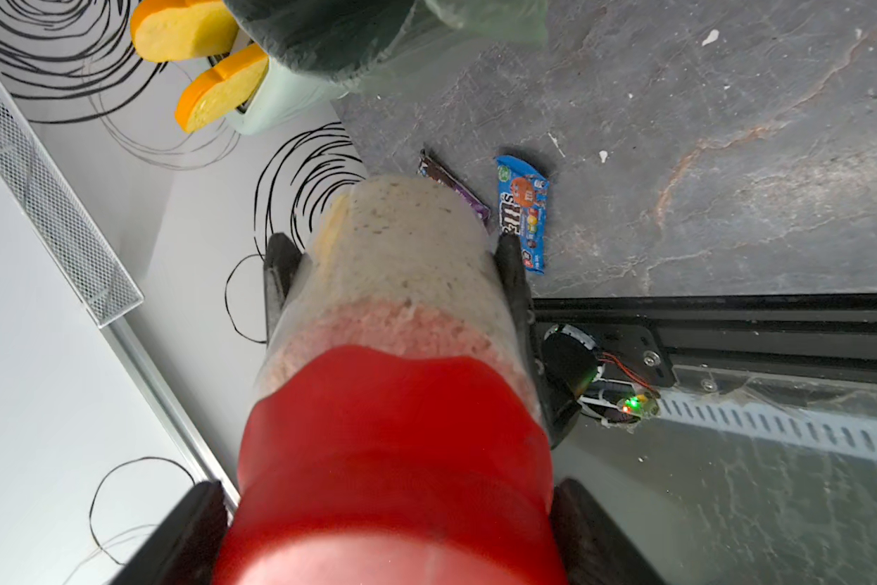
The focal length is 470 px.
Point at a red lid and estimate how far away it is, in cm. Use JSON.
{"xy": [390, 551], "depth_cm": 6.8}
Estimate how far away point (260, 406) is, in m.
0.10
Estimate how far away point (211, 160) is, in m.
0.68
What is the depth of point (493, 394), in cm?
9.1
